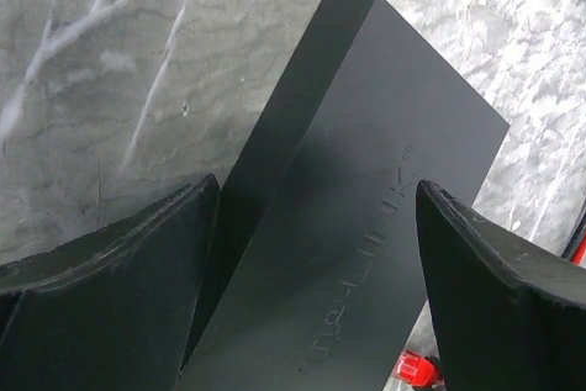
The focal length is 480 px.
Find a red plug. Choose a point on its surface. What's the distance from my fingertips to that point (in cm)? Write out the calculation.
Where the fingertips would meet: pixel (312, 188), depth ≈ 14.9 cm
Red plug: pixel (413, 369), depth ≈ 22.3 cm
Ahead = object depth - fingertip depth = 22.3 - 14.9 = 7.4 cm
Right of the fingertips ≈ 4.4 cm
Down from the fingertips ≈ 9.3 cm
Straight-line distance = √(ahead² + right² + down²) = √(7.4² + 4.4² + 9.3²) = 12.7 cm
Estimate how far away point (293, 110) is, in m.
0.147
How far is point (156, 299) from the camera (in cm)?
10.4
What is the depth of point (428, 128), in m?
0.176
